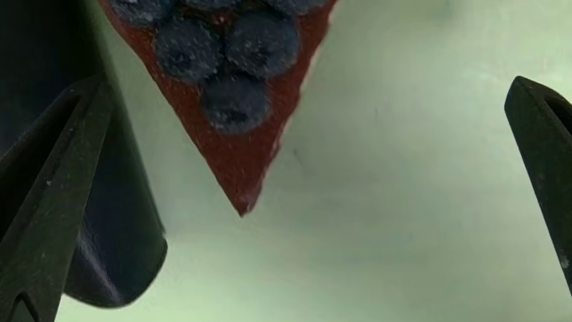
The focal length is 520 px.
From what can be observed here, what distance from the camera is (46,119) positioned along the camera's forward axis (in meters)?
0.10

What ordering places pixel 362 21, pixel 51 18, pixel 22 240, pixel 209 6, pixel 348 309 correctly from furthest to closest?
pixel 348 309 → pixel 362 21 → pixel 51 18 → pixel 209 6 → pixel 22 240

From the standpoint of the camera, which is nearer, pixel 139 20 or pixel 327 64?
pixel 139 20

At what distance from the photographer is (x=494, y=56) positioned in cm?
15.4

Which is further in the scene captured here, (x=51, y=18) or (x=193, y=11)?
(x=51, y=18)

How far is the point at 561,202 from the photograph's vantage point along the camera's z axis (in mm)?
99

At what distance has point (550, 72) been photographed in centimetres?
15.5

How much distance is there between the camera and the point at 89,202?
15.5cm

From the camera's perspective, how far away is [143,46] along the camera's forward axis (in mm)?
112

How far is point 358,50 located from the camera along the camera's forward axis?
0.517 ft

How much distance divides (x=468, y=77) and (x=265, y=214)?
3.40 inches

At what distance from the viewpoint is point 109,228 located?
0.16m

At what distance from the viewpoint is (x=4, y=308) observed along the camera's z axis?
0.218 feet

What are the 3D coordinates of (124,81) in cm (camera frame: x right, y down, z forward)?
(-5.5, -2.7, 17.2)

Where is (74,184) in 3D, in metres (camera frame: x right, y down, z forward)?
(-0.039, 0.004, 0.094)

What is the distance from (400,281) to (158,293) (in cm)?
10.2

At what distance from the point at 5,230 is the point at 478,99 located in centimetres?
13.6

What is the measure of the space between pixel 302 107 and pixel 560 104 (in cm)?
8.1

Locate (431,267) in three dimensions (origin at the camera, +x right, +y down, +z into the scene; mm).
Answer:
(54, 40, 202)

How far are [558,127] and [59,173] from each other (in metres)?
0.09

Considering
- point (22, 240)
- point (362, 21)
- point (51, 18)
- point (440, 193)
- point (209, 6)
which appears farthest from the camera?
point (440, 193)

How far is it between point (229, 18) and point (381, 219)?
0.359ft

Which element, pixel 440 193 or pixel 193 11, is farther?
pixel 440 193
